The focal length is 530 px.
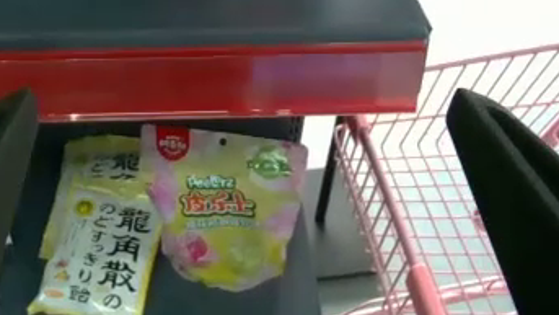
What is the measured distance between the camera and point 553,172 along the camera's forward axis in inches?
4.20

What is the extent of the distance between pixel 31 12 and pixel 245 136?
28.4cm

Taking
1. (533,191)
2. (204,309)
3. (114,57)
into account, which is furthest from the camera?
(204,309)

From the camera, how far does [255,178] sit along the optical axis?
0.538 meters

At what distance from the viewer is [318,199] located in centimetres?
124.4

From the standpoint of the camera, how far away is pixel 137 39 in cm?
27.6

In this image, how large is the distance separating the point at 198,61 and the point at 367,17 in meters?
0.098

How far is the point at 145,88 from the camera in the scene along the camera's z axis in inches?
11.15

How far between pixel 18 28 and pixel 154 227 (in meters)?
0.415

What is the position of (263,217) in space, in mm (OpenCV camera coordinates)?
(-20, 62, 561)

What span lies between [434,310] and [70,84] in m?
0.311

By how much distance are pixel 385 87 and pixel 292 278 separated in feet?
1.319

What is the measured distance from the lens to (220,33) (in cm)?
28.2

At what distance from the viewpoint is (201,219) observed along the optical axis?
0.572m

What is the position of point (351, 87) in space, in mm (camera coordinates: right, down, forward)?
(38, -39, 303)

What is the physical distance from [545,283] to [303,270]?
0.586 meters

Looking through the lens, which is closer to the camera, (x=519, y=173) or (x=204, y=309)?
(x=519, y=173)

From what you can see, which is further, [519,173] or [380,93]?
[380,93]

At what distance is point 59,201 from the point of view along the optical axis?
664 mm

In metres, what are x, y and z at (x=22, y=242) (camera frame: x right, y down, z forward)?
(-0.327, 0.109, 0.641)

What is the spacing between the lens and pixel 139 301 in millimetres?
605

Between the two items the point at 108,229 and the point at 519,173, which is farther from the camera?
the point at 108,229

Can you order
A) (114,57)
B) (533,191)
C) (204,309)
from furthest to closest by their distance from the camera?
(204,309) > (114,57) > (533,191)
